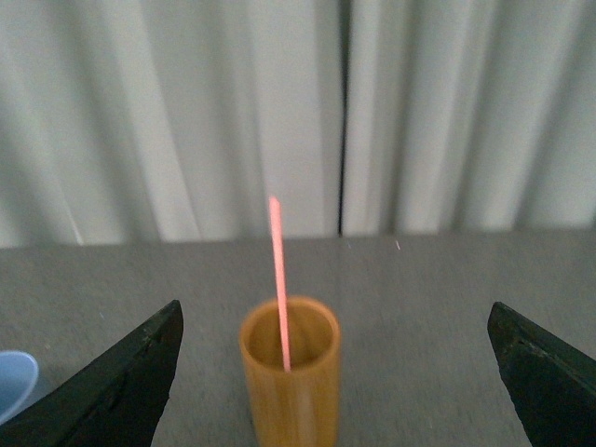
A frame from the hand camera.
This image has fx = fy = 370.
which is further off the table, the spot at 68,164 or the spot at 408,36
spot at 408,36
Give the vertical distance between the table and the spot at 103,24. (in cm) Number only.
33.9
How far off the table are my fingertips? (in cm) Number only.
27.6
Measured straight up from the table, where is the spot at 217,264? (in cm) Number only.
0.0
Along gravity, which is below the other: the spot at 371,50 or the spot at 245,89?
spot at 245,89
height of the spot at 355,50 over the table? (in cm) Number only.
29.8
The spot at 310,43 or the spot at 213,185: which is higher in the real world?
spot at 310,43
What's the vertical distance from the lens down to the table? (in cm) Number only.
34.7
